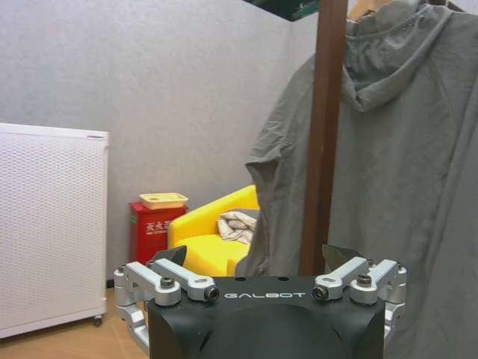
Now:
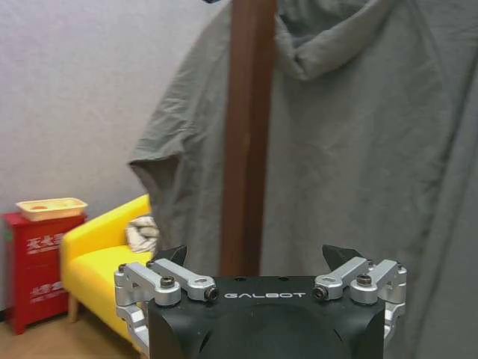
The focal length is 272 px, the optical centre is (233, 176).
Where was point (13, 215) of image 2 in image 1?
[137, 204]
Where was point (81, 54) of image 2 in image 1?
[187, 77]
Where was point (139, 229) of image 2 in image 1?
[228, 222]
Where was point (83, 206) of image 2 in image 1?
[185, 199]
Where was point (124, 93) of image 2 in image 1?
[217, 106]
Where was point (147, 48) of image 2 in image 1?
[236, 67]
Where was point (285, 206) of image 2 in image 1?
[363, 195]
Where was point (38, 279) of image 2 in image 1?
[152, 254]
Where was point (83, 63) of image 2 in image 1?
[188, 85]
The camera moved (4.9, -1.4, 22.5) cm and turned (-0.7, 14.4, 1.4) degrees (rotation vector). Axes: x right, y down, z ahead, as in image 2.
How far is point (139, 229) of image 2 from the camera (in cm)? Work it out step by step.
Same point in image 1: (228, 222)
Lens distortion: small
Without the rotation = (228, 222) rotated by (0.7, -14.4, -1.4) degrees = (159, 221)
Disparity in x = 159 - 139 = 20 px
Pixels from centre = 159 - 233 = -74 px
Depth = (focal length × move right - pixels from centre × move ahead) / disparity = (272 × 4.9 - (-74) × 22.5) / 20 = (1332.8 - (-1665)) / 20 = 2997.8 / 20 = 149.9 cm
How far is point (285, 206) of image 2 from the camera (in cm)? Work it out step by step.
Same point in image 1: (363, 195)
Lens distortion: small
Without the rotation = (363, 195) rotated by (0.7, -14.4, -1.4) degrees = (287, 188)
Disparity in y = 188 - 206 = -18 px
Pixels from centre = 188 - 176 = 12 px
Depth = (focal length × move down - pixels from centre × move ahead) / disparity = (272 × (-1.4) - 12 × 22.5) / (-18) = (-380.8 - 270) / (-18) = -650.8 / (-18) = 36.2 cm
